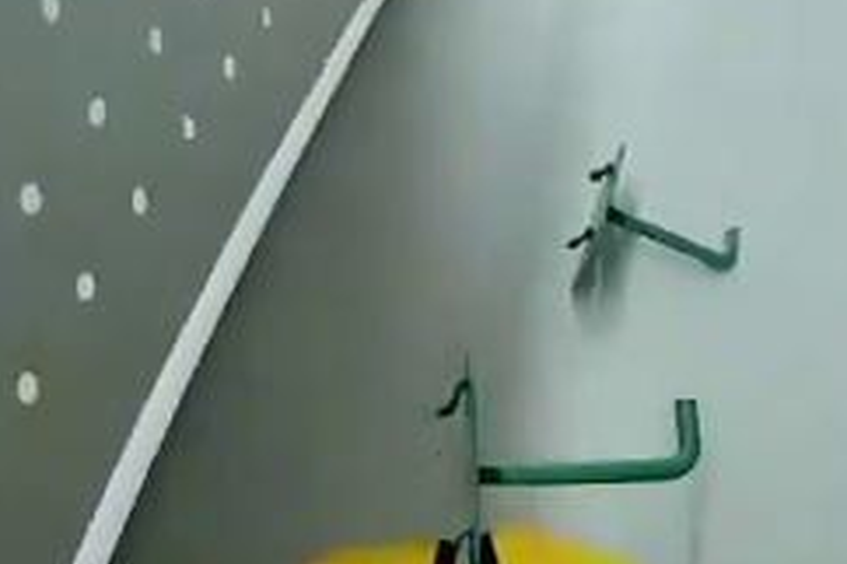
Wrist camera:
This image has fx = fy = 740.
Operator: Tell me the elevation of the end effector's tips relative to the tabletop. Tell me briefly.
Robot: The tool tip's height over the tabletop is 3.4 centimeters.
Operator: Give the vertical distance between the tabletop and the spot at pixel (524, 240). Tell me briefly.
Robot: Measured up from the tabletop, the spot at pixel (524, 240) is at 0.0 centimeters.
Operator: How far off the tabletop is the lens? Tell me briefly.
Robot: The camera is 15.6 centimeters above the tabletop.
